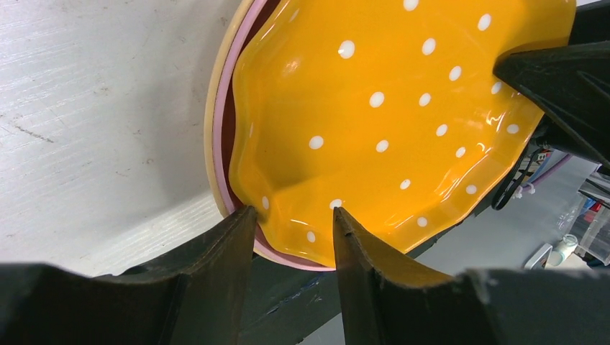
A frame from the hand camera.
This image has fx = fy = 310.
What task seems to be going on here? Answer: Handling stacked plates
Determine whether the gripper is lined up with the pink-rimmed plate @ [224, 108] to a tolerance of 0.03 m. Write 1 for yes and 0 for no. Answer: 0
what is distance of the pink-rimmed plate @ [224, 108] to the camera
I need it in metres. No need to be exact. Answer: 0.12 m.
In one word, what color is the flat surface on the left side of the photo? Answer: White
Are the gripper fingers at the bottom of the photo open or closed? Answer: The gripper fingers are open, with a gap between them.
